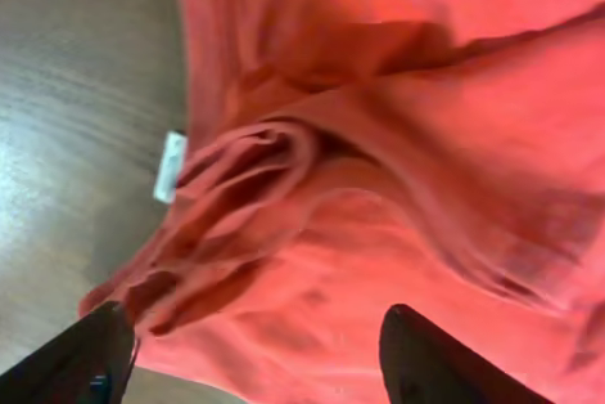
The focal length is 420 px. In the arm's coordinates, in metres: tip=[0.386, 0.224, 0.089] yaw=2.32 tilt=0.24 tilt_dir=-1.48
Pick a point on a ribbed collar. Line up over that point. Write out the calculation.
Ribbed collar: at (258, 161)
Going straight down, the gripper lands at: (284, 227)
Gap right in the image ≈ -0.010 m
Gap up in the image ≈ 0.023 m
Image right, in the arm's axes = (cos(yaw), sin(yaw)) = (cos(2.32), sin(2.32)) = (-0.681, 0.732)
Image up, in the arm's axes = (-sin(yaw), cos(yaw)) = (-0.732, -0.681)
Move = gap right × image right + gap up × image up = -0.010 × (-0.681, 0.732) + 0.023 × (-0.732, -0.681) = (-0.010, -0.023) m
Goal = tip + move = (0.386, 0.224) + (-0.010, -0.023) = (0.376, 0.201) m
Length of the move = √((-0.010)² + (-0.023)²) = 0.025 m
Lined up already (within 0.02 m)? 0.025 ≥ 0.02, so no
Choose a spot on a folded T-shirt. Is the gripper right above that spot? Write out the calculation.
Folded T-shirt: at (464, 134)
Going straight down, the gripper lands at: (284, 227)
Gap right in the image ≈ 0.059 m
Gap up in the image ≈ 0.033 m
Image right, in the arm's axes = (cos(yaw), sin(yaw)) = (cos(2.32), sin(2.32)) = (-0.681, 0.732)
Image up, in the arm's axes = (-sin(yaw), cos(yaw)) = (-0.732, -0.681)
Move = gap right × image right + gap up × image up = 0.059 × (-0.681, 0.732) + 0.033 × (-0.732, -0.681) = (-0.064, 0.021) m
Goal = tip + move = (0.386, 0.224) + (-0.064, 0.021) = (0.322, 0.245) m
Length of the move = √((-0.064)² + 0.021²) = 0.067 m
Lined up (within 0.02 m)? 0.067 ≥ 0.02, so no
